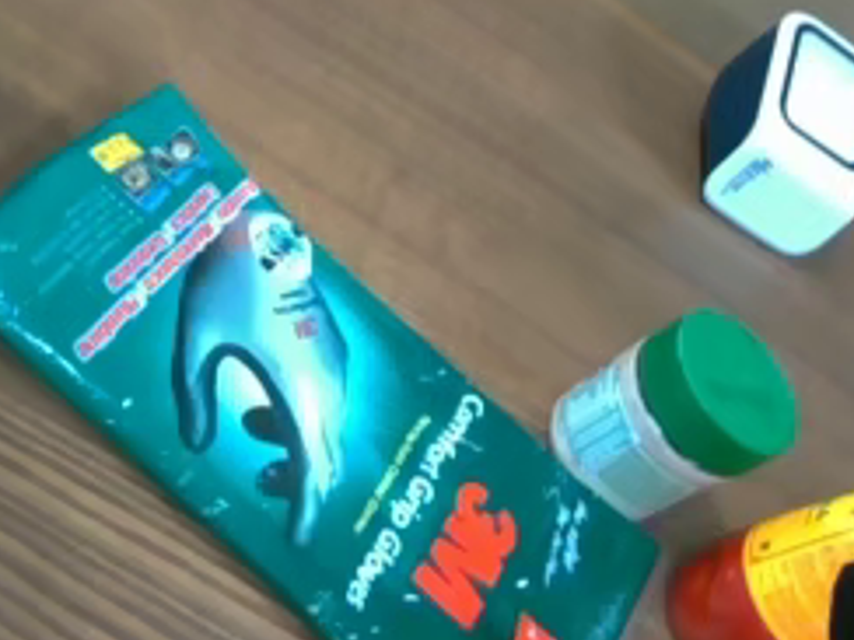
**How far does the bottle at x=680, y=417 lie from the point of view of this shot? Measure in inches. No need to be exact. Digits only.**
17

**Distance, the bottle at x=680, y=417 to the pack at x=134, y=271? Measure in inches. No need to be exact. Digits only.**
9

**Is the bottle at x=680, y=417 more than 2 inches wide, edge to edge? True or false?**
True.

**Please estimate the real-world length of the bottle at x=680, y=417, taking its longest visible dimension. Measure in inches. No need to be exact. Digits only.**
4

